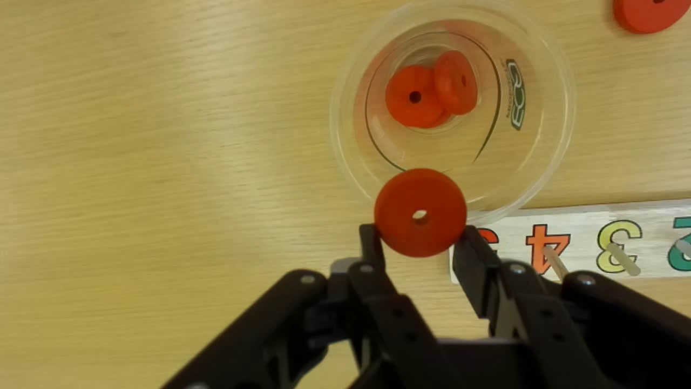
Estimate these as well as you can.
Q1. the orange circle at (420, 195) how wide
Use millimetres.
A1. 37

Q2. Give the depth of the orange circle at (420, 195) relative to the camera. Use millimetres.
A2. 155

